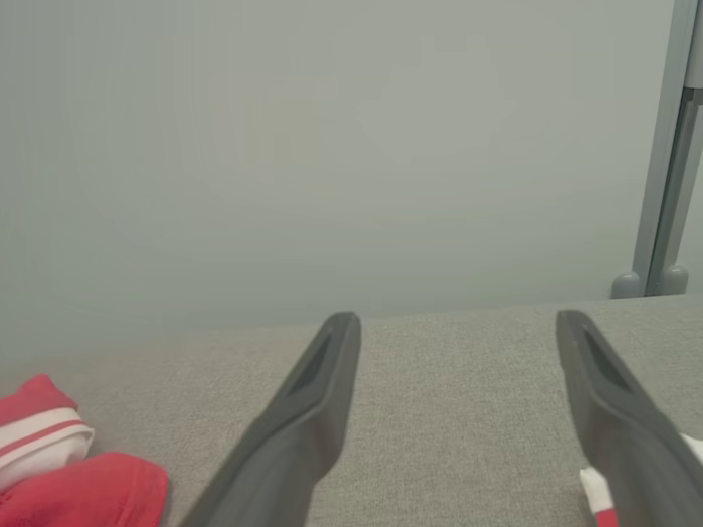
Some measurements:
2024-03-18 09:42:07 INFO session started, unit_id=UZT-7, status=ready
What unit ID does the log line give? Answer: The unit ID in the log line is UZT-7.
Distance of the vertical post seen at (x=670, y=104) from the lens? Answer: 546 mm, roughly.
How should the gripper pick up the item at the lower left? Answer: Pinch a fold of the soft fabric gently and lift it slowly so it doesn't snag or slip.
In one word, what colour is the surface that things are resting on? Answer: Grey
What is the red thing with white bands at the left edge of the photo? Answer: It looks like a crumpled piece of cloth, perhaps a garment.
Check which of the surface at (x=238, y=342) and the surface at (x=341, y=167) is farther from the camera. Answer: That's the surface at (x=341, y=167).
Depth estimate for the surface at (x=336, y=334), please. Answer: 96 mm, roughly.
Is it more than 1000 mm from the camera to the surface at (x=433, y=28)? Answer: no
